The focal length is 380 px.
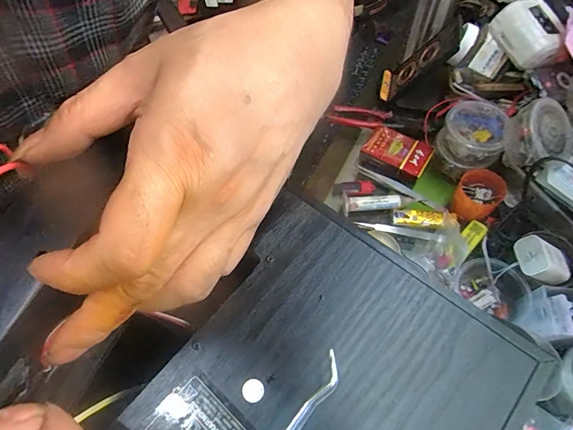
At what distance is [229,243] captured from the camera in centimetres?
17.3

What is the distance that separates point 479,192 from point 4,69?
19.51 inches

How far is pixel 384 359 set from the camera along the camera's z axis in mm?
185

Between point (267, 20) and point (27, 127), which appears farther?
point (27, 127)

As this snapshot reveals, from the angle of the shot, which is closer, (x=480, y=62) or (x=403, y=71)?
(x=480, y=62)

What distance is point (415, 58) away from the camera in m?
0.58

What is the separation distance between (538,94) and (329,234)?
0.43m

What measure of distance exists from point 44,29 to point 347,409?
0.27m

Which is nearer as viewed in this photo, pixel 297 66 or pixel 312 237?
pixel 297 66

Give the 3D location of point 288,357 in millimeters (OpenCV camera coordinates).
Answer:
(1, 70, 189)

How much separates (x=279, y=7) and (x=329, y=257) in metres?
0.13

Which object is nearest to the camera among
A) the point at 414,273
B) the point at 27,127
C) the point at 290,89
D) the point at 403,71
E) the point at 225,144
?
the point at 225,144

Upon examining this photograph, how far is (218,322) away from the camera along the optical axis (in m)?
0.20

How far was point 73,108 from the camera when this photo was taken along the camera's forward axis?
0.16m

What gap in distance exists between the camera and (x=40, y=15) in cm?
21.9

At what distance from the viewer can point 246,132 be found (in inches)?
6.15

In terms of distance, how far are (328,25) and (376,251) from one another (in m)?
0.12

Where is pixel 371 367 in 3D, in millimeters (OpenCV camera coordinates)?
(40, 72, 183)

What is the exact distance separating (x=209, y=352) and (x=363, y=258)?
9.4cm

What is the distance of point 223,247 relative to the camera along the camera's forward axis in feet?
0.56

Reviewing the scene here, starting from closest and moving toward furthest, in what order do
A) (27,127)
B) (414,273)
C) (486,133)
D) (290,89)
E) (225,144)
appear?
(225,144)
(290,89)
(414,273)
(27,127)
(486,133)

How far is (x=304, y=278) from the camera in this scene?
0.21 metres

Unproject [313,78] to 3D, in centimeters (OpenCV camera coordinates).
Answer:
(1.3, -6.5, 18.2)
